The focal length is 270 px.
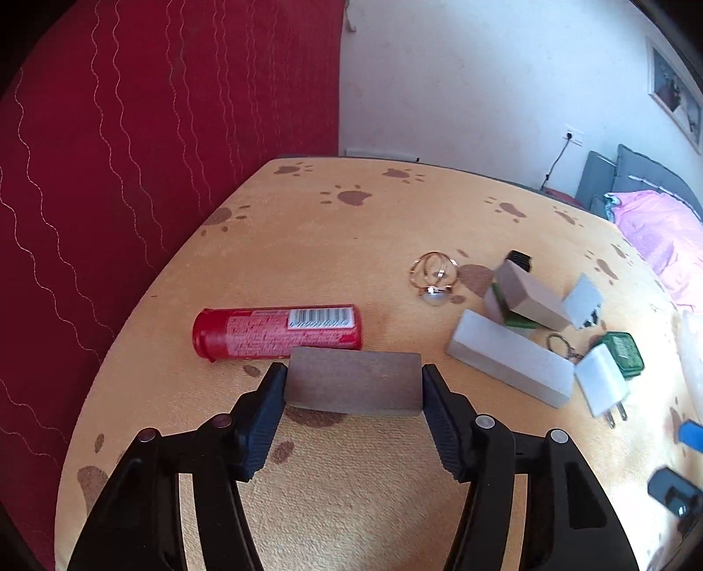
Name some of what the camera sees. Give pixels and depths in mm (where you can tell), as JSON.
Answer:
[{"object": "red spray can", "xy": [277, 332], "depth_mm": 129}, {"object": "tan wooden block", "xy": [532, 294], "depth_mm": 131}, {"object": "white block", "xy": [510, 363], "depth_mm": 134}, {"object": "orange paw-print cloth", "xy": [334, 237], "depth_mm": 239}, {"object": "green tin", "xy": [624, 354]}, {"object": "dark brown wooden block", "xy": [354, 380], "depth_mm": 111}]

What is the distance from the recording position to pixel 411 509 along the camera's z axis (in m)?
0.094

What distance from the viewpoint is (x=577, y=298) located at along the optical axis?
16.8 centimetres

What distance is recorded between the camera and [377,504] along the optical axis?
0.315ft

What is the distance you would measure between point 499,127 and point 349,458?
164.3 cm

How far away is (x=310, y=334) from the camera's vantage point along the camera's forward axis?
0.424 ft

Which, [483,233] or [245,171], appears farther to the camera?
[245,171]

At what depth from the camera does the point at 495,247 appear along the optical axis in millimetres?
243

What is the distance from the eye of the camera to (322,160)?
1.339 ft

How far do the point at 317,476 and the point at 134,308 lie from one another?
0.189m

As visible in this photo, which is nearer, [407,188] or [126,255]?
[126,255]

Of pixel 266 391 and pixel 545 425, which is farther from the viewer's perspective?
pixel 545 425

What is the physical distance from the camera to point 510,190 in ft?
1.236

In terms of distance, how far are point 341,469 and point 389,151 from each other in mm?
1542

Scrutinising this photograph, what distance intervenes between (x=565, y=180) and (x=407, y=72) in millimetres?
1149

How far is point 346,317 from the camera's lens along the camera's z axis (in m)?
0.133

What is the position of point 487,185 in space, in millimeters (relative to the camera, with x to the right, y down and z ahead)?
(222, -187, 377)

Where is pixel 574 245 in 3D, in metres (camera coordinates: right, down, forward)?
(0.307, -0.074, 0.273)
